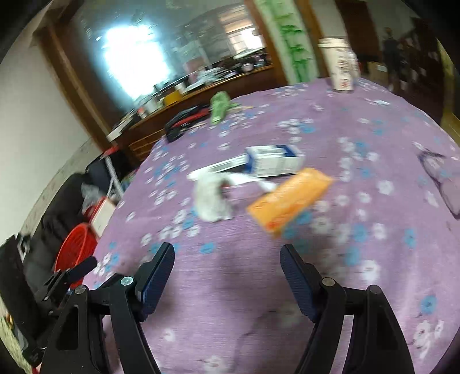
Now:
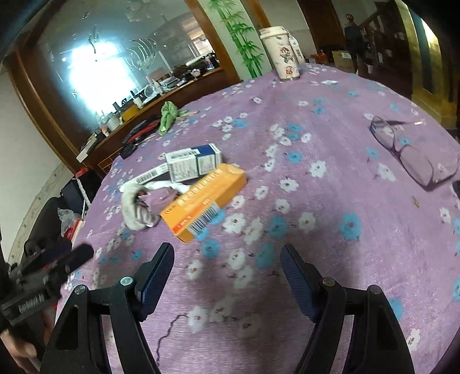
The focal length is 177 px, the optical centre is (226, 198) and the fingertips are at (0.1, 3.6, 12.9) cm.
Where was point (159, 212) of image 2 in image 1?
[247, 206]
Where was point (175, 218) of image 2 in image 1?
[268, 214]
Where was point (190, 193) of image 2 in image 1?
[281, 191]
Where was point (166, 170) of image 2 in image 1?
[241, 163]
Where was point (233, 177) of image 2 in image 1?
[322, 183]
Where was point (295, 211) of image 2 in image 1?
[370, 221]
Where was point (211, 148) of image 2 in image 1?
[291, 149]
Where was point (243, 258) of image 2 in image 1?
[333, 258]
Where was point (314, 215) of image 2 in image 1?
[385, 226]
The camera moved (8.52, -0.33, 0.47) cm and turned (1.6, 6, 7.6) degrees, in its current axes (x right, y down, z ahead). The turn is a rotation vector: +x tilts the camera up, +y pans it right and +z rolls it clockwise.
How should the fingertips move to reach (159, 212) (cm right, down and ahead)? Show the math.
In image 1: (247, 206)
Lens distortion: small
With the camera's turn undone = (247, 206) rotated by (-1.6, -6, -7.6) degrees = (230, 209)
Disparity in x = 230 - 159 = 71 px
Pixels from centre = 230 - 226 = 4 px
Depth = (focal length * move right - pixels from centre * move ahead) / disparity = (177 * 8.52 - 4 * 0.47) / 71 = (1508.04 - 1.88) / 71 = 1506.16 / 71 = 21.2 cm
Right of the camera ~ -8.5 cm
Down from the camera ~ 1.8 cm
From the fingertips = (right, down, depth) - fingertips = (-8.5, 1.8, 21.2) - (0.1, 3.6, 12.9) = (-8.6, -1.8, 8.3) cm
Would closing now pinch that exact spot? no
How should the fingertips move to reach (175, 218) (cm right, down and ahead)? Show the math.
In image 1: (268, 214)
Lens distortion: small
With the camera's turn undone = (268, 214) rotated by (-1.6, -6, -7.6) degrees = (251, 214)
Disparity in x = 251 - 175 = 76 px
Pixels from centre = 251 - 226 = 25 px
Depth = (focal length * move right - pixels from centre * move ahead) / disparity = (177 * 8.52 - 25 * 0.47) / 76 = (1508.04 - 11.75) / 76 = 1496.29 / 76 = 19.7 cm
Right of the camera ~ -5.9 cm
Down from the camera ~ 2.4 cm
From the fingertips = (right, down, depth) - fingertips = (-5.9, 2.4, 19.7) - (0.1, 3.6, 12.9) = (-6.0, -1.2, 6.8) cm
Would closing now pinch that exact spot? no
